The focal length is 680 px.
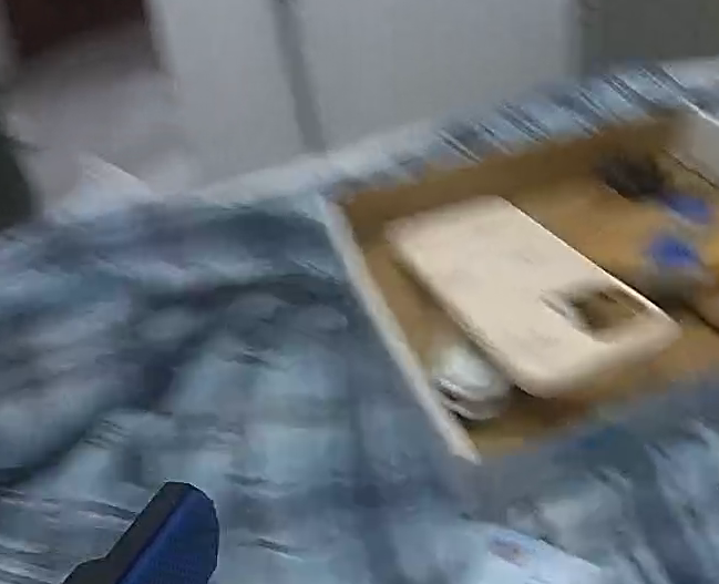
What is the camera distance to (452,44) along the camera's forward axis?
4.639 feet

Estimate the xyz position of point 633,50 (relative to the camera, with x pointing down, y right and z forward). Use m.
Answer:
(-0.521, 0.564, 1.299)

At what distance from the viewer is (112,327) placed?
0.271 m

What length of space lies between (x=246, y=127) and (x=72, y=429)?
4.082 ft

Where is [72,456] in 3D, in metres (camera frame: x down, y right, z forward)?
(0.066, -0.122, 0.260)

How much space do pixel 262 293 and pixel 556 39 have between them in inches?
53.63

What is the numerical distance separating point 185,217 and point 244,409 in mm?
99

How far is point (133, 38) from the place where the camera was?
3.597m

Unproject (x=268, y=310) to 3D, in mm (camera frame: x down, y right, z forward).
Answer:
(9, -45, 331)

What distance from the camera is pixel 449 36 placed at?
4.592 ft

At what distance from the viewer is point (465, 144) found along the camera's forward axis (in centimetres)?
46.6

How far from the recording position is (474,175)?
0.364 metres

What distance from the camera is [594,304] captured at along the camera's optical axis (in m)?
0.280

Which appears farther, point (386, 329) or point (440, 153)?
point (440, 153)

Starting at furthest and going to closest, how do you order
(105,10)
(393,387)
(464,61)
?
1. (105,10)
2. (464,61)
3. (393,387)

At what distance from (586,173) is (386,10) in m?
1.088

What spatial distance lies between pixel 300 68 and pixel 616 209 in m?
1.119

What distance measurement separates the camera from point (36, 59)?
11.710ft

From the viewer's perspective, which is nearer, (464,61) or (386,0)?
(386,0)

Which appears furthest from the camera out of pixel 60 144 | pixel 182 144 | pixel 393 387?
pixel 60 144

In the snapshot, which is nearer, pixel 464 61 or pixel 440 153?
pixel 440 153

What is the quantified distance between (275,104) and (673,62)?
0.820 m

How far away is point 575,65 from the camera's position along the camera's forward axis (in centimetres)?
150.4
